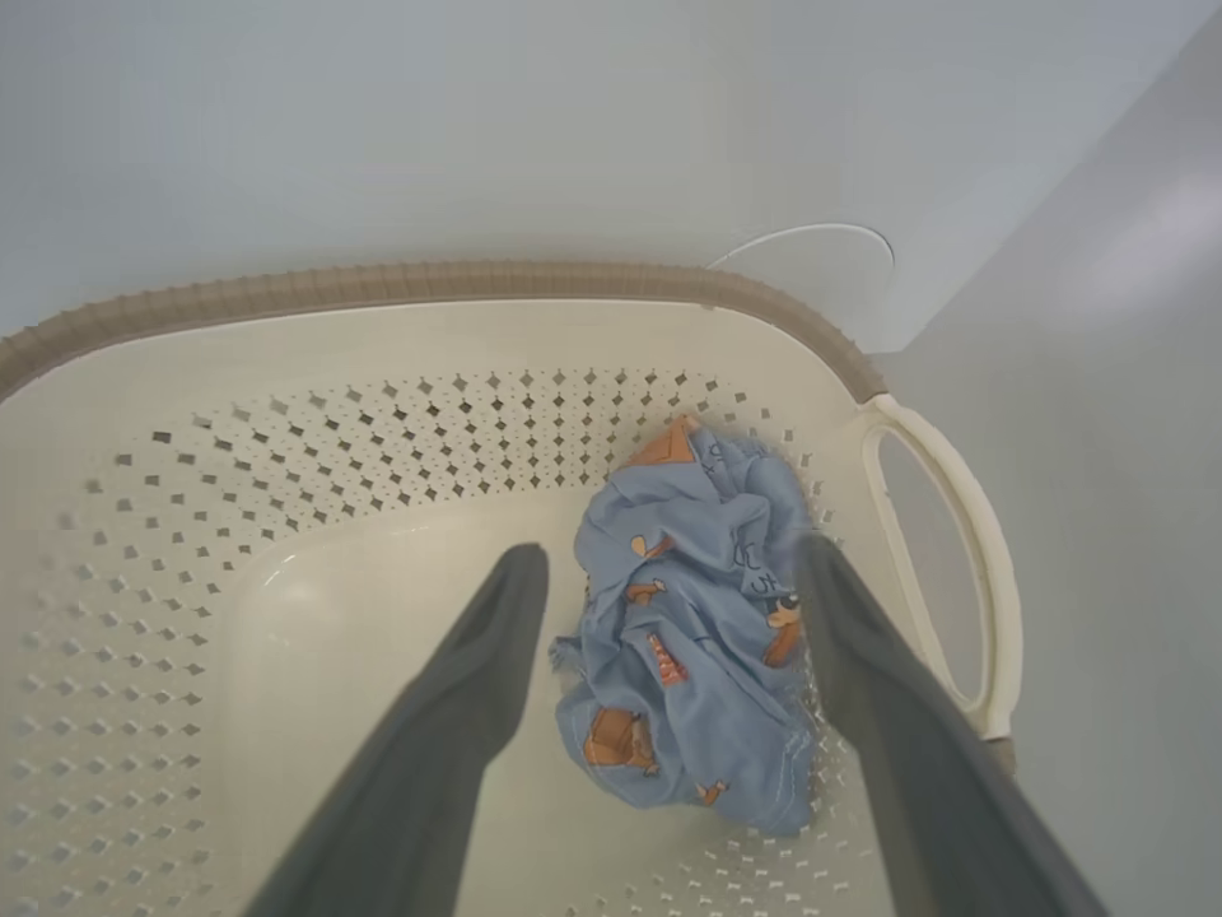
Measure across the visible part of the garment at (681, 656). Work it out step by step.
Real size ≈ 15.7 cm
Endpoints: (677, 419), (684, 803)
Size in the image = √((684 - 677)² + (803 - 419)²) = 384 px
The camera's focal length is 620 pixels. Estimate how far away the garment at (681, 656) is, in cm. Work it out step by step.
Distance from the camera = focal length × real size / size in the image = 620 × 15.7 / 384 = 25.3 cm
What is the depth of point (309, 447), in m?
0.24
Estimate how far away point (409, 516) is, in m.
0.30
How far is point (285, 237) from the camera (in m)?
0.19
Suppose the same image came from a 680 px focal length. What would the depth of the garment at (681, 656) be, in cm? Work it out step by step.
Distance from the camera = focal length × real size / size in the image = 680 × 15.7 / 384 = 27.8 cm
